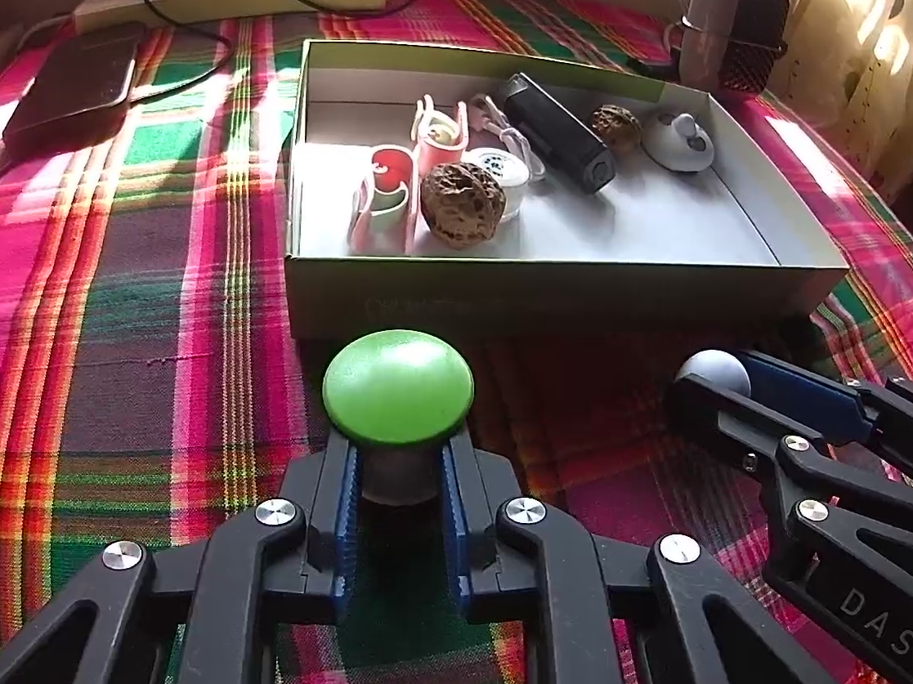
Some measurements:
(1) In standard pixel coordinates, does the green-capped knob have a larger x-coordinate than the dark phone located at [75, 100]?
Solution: Yes.
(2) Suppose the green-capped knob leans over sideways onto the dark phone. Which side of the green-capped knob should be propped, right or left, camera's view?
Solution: Left.
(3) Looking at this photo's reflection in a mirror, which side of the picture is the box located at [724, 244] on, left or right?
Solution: Left.
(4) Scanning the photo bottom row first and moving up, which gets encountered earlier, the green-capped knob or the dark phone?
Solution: The green-capped knob.
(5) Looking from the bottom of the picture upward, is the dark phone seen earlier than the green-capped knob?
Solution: No.
